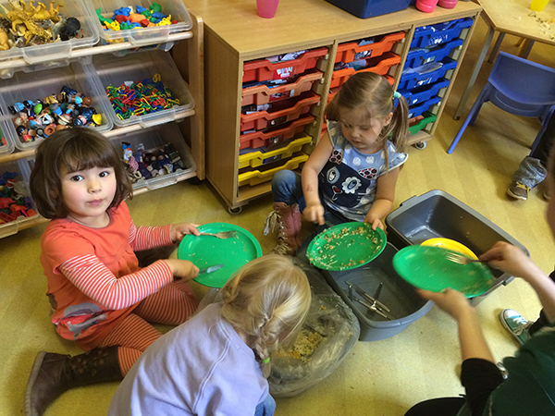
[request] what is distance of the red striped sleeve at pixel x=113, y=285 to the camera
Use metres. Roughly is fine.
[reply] 1.5 metres
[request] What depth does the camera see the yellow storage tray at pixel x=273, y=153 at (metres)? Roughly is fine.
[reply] 2.1 metres
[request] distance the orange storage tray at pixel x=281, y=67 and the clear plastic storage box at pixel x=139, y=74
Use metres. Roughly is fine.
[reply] 0.6 metres
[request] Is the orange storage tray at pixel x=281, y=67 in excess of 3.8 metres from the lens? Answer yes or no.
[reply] no
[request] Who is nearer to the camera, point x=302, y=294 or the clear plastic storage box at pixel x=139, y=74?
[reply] point x=302, y=294
